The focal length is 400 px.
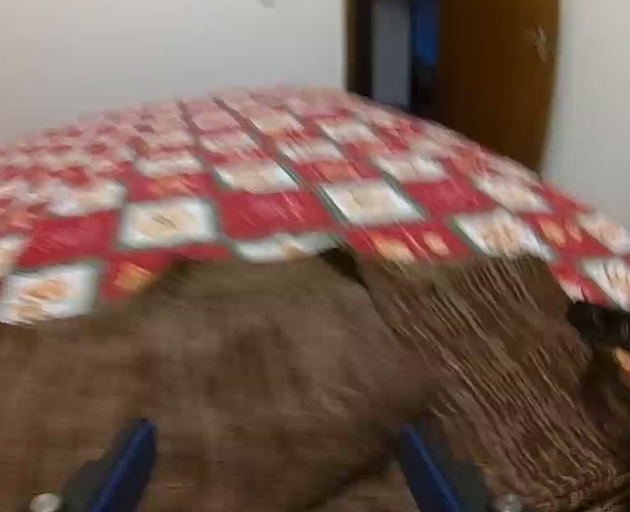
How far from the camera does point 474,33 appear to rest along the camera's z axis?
6.686 feet

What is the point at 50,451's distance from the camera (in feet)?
0.435

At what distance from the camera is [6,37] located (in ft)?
4.064

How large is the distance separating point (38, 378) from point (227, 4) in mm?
2056

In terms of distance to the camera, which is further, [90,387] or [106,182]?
[106,182]

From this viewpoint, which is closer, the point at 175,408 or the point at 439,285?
the point at 175,408

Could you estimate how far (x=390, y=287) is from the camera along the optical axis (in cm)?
24.5

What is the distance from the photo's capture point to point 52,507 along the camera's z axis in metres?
0.056

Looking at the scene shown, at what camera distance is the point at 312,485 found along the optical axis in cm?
13.4

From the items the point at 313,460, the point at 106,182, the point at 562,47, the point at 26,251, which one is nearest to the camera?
the point at 313,460

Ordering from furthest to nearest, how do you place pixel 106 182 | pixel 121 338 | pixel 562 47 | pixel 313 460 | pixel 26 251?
pixel 562 47 > pixel 106 182 > pixel 26 251 > pixel 121 338 > pixel 313 460

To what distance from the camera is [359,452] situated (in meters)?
0.148

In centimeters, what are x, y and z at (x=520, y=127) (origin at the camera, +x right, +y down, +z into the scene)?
(116.4, -76.1, 196.2)

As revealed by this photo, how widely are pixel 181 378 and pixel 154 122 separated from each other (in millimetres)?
830

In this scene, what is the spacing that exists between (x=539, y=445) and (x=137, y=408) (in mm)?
189

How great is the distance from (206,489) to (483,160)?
0.583m

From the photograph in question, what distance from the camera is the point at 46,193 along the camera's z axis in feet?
1.547

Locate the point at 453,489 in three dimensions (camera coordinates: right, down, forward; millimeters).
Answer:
(33, 51, 74)

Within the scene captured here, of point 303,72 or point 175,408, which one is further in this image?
point 303,72

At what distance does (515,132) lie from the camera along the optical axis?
79.13 inches

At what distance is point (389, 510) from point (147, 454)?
0.092 metres

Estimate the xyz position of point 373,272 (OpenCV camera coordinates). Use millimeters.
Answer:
(38, 10, 254)

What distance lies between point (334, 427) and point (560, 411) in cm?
11.6
